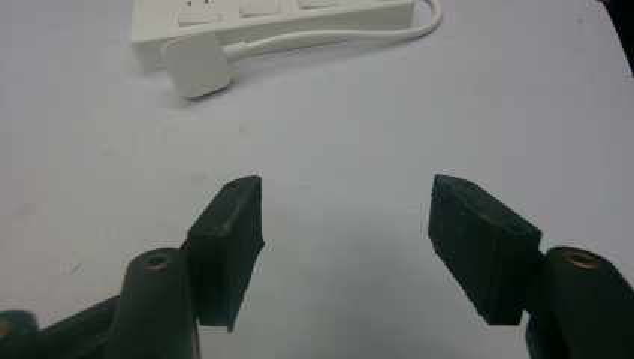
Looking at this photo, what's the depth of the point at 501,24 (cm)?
It's roughly 27.6cm from the lens.
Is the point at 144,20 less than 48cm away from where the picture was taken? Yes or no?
yes
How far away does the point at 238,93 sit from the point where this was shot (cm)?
About 22.4cm from the camera.
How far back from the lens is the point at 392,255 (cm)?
15.6cm, roughly.
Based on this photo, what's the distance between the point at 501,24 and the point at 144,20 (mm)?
About 288mm, straight-line.
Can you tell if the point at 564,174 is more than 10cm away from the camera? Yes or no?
yes
